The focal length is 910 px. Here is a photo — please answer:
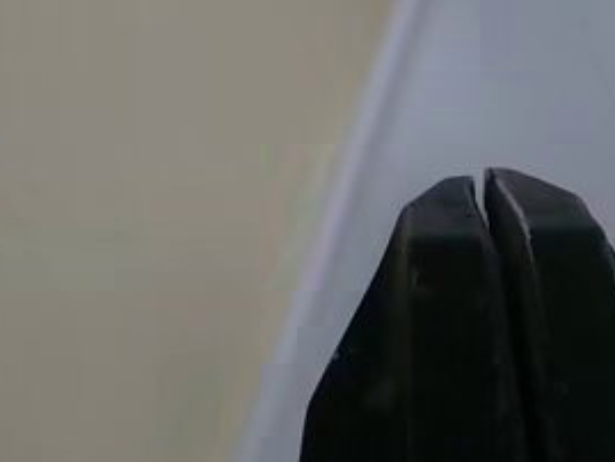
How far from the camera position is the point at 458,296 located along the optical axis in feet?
0.233

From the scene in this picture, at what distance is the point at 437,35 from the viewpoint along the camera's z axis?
0.134 meters

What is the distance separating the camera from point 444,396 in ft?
0.211

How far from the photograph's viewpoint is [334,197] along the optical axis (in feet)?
0.422

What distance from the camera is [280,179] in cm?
13.0

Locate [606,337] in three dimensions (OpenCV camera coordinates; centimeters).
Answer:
(2.2, 0.8, 6.6)

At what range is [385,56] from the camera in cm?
13.4

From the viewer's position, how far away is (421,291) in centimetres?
7.2

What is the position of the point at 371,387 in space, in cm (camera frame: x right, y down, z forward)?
(0.5, 1.1, 6.7)

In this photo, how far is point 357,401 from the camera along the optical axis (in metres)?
0.066

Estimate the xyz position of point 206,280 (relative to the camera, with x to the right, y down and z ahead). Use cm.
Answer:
(-1.3, 0.6, 12.6)

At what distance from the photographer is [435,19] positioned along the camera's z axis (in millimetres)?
135
